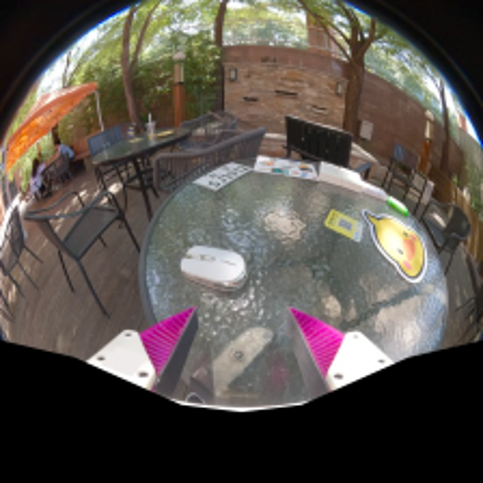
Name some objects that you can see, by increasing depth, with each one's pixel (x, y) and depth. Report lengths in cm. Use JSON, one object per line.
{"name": "white computer mouse", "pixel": [210, 266], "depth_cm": 26.2}
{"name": "yellow card", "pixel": [335, 221], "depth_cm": 38.8}
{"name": "green marker", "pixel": [393, 203], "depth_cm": 46.0}
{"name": "black metal chair", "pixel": [236, 145], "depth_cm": 75.7}
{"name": "black metal chair", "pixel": [313, 143], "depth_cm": 97.7}
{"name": "black metal chair", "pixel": [205, 130], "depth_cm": 203.9}
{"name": "white box", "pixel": [365, 128], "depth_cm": 299.0}

